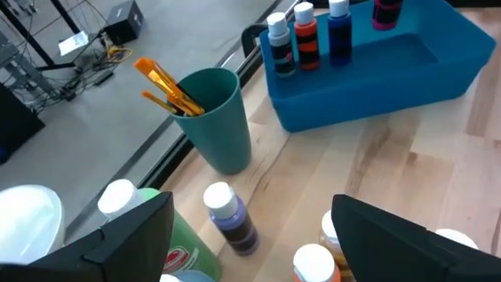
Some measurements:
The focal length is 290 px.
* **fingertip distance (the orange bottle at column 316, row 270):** 10.9 cm.
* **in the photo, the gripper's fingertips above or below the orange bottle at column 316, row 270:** Above.
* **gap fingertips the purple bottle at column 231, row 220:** 15.4 cm.
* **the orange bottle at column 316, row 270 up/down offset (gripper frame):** Down by 8.1 cm.
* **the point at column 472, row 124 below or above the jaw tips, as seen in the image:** Above.
